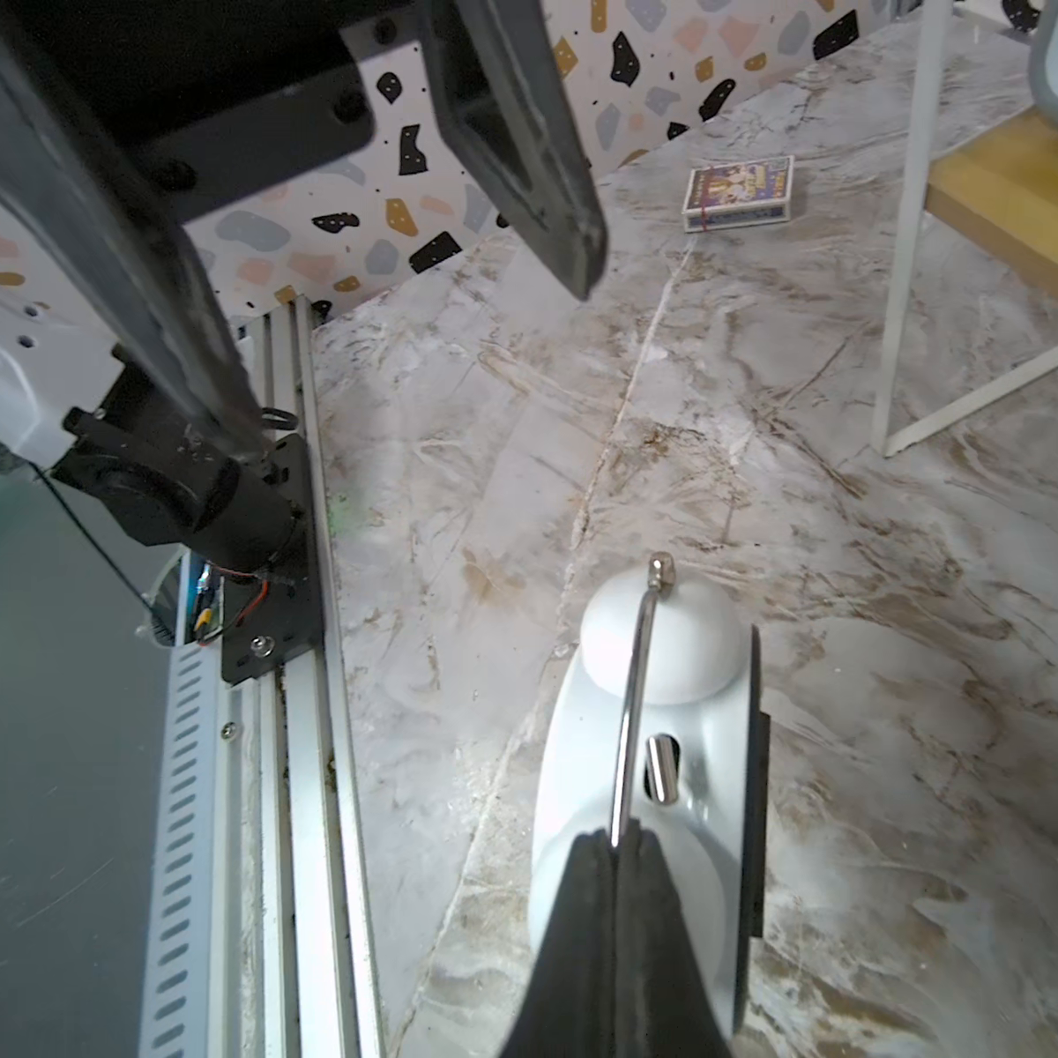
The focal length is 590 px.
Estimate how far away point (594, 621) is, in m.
0.13
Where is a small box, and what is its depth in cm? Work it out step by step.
Pixel: (743, 192)
Endpoints: (685, 200), (791, 188)
Size in pixels = √((791 − 685)² + (200 − 188)²) = 107 px
Physical size ≈ 8.8 cm
Depth = focal length × physical size / size in pixels = 590 × 8.8 / 107 = 48.5 cm
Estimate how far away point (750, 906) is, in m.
0.12
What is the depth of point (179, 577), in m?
0.46
